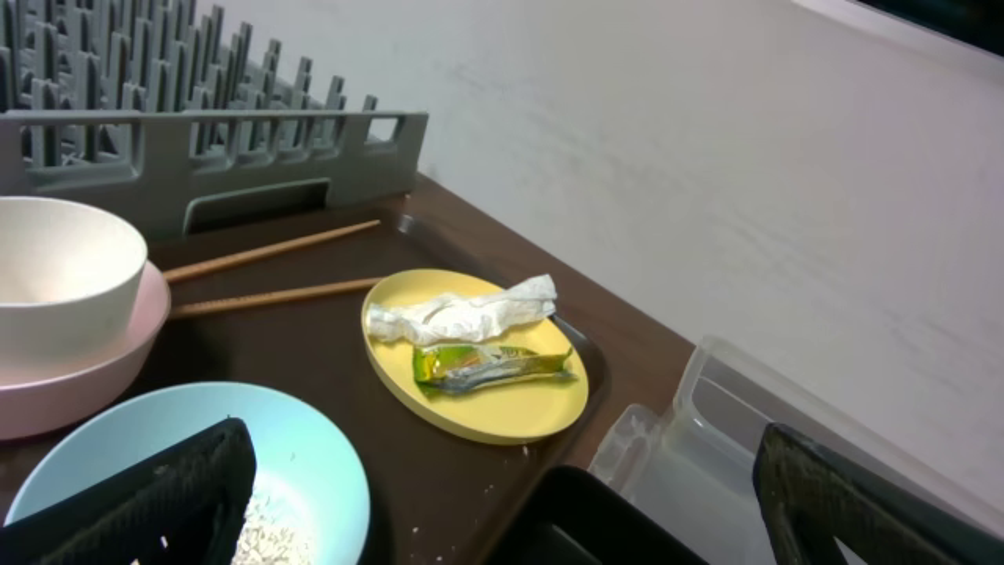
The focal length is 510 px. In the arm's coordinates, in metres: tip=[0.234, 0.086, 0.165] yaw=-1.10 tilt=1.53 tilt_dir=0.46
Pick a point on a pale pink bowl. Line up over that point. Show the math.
Pale pink bowl: at (43, 405)
Where the gripper would land: below the image
Error right in the image ≈ -0.158 m
Error up in the image ≈ 0.096 m
Image right, in the arm's axes = (cos(yaw), sin(yaw)) = (cos(-1.10), sin(-1.10)) = (0.454, -0.891)
Image up, in the arm's axes = (-sin(yaw), cos(yaw)) = (0.891, 0.454)
Move = error right * image right + error up * image up = -0.158 * (0.454, -0.891) + 0.096 * (0.891, 0.454) = (0.014, 0.184) m
Goal = tip + move = (0.234, 0.086) + (0.014, 0.184) = (0.248, 0.270) m
Length of the move = sqrt(0.014^2 + 0.184^2) = 0.185 m
Already lined up (within 0.02 m)? 0.185 >= 0.02, so no
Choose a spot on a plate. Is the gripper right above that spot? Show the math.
Plate: at (510, 415)
Where the gripper would land: below the image
Error right in the image ≈ 0.068 m
Error up in the image ≈ 0.211 m
Image right, in the arm's axes = (cos(yaw), sin(yaw)) = (cos(-1.10), sin(-1.10)) = (0.454, -0.891)
Image up, in the arm's axes = (-sin(yaw), cos(yaw)) = (0.891, 0.454)
Move = error right * image right + error up * image up = 0.068 * (0.454, -0.891) + 0.211 * (0.891, 0.454) = (0.219, 0.035) m
Goal = tip + move = (0.234, 0.086) + (0.219, 0.035) = (0.453, 0.121) m
Length of the move = sqrt(0.219^2 + 0.035^2) = 0.222 m
Lined up (within 0.02 m)? 0.222 >= 0.02, so no
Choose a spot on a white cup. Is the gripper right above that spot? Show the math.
White cup: at (71, 245)
Where the gripper would land: below the image
Error right in the image ≈ -0.208 m
Error up in the image ≈ 0.181 m
Image right, in the arm's axes = (cos(yaw), sin(yaw)) = (cos(-1.10), sin(-1.10)) = (0.454, -0.891)
Image up, in the arm's axes = (-sin(yaw), cos(yaw)) = (0.891, 0.454)
Move = error right * image right + error up * image up = -0.208 * (0.454, -0.891) + 0.181 * (0.891, 0.454) = (0.067, 0.268) m
Goal = tip + move = (0.234, 0.086) + (0.067, 0.268) = (0.301, 0.354) m
Length of the move = sqrt(0.067^2 + 0.268^2) = 0.276 m
Lined up (within 0.02 m)? 0.276 >= 0.02, so no
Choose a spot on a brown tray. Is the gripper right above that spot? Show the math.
Brown tray: at (451, 485)
Where the gripper would land: below the image
Error right in the image ≈ 0.032 m
Error up in the image ≈ 0.142 m
Image right, in the arm's axes = (cos(yaw), sin(yaw)) = (cos(-1.10), sin(-1.10)) = (0.454, -0.891)
Image up, in the arm's axes = (-sin(yaw), cos(yaw)) = (0.891, 0.454)
Move = error right * image right + error up * image up = 0.032 * (0.454, -0.891) + 0.142 * (0.891, 0.454) = (0.141, 0.036) m
Goal = tip + move = (0.234, 0.086) + (0.141, 0.036) = (0.375, 0.122) m
Length of the move = sqrt(0.141^2 + 0.036^2) = 0.146 m
Lined up (within 0.02 m)? 0.146 >= 0.02, so no
